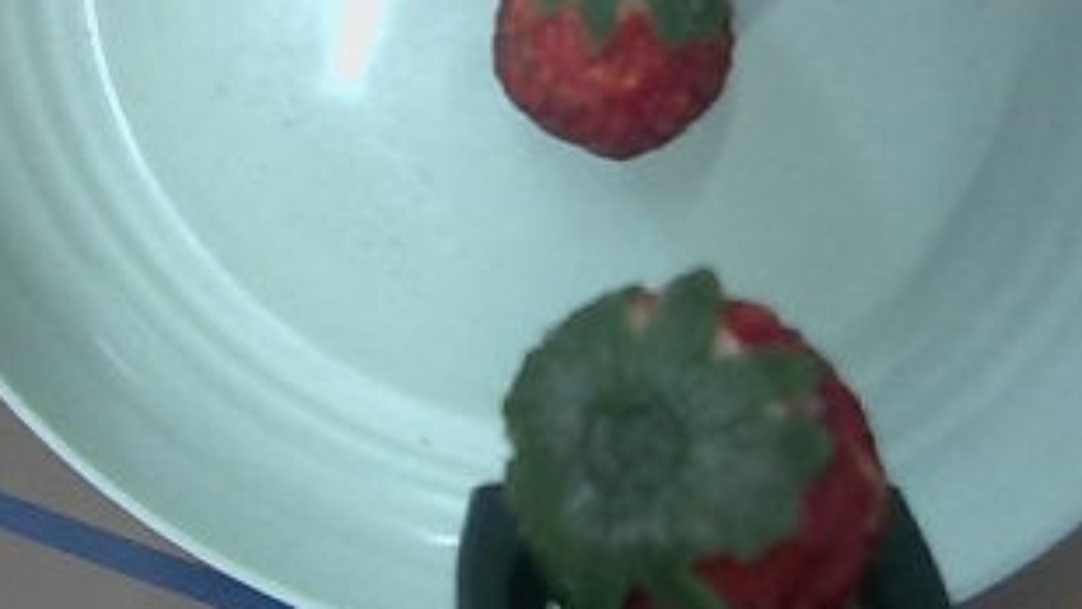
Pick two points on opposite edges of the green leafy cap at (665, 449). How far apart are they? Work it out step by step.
True size ≈ 2.6 cm
Endpoints: (551, 590), (751, 346)
Size in pixels = sqrt((751 - 551)^2 + (590 - 346)^2) = 315 px
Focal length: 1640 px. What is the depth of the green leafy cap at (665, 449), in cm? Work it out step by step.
Distance = focal length * true size / size in pixels = 1640 * 2.6 / 315 = 13.5 cm
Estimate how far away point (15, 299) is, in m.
0.258
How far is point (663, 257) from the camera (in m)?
0.248
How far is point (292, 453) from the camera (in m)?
0.273
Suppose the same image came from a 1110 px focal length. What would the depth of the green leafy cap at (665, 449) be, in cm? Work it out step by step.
Distance = focal length * true size / size in pixels = 1110 * 2.6 / 315 = 9.2 cm
